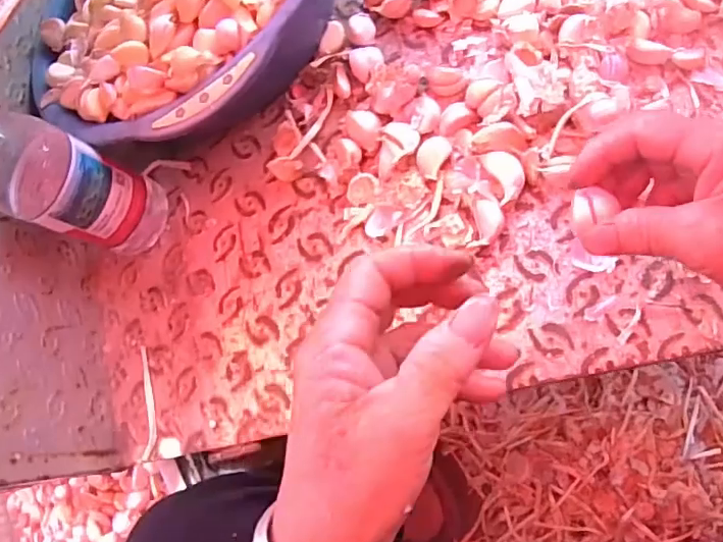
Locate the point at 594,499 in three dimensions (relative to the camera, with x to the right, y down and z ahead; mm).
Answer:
(252, 248, 618)

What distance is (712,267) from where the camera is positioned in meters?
0.224

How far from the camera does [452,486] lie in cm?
70.9

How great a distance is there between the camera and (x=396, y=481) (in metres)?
0.194

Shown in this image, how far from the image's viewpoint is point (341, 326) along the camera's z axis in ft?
0.737

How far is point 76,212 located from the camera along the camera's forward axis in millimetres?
405

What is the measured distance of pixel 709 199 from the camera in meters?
0.227

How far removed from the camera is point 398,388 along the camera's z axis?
0.209 metres

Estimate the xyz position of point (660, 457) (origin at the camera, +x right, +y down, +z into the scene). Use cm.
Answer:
(31.7, 19.5, 59.4)

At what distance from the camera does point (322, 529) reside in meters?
0.198

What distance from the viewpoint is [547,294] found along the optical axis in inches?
14.99

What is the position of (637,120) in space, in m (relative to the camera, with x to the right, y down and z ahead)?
(0.111, -0.068, 0.243)
